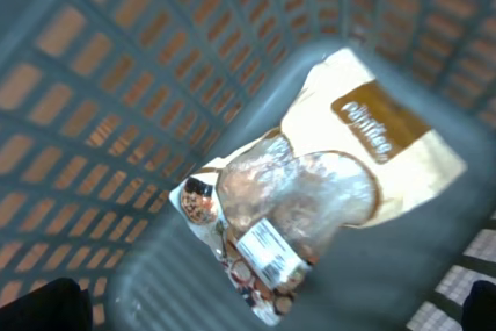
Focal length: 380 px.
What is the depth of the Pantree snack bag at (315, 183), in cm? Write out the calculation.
Actual size ≈ 21.8 cm
Edges: (223, 265), (402, 107)
Size in pixels = sqrt((402 - 223)^2 + (265 - 107)^2) = 239 px
Depth = focal length * actual size / size in pixels = 380 * 21.8 / 239 = 34.7 cm
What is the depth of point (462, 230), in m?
0.31
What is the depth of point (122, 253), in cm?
36.7
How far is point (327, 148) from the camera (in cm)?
33.2
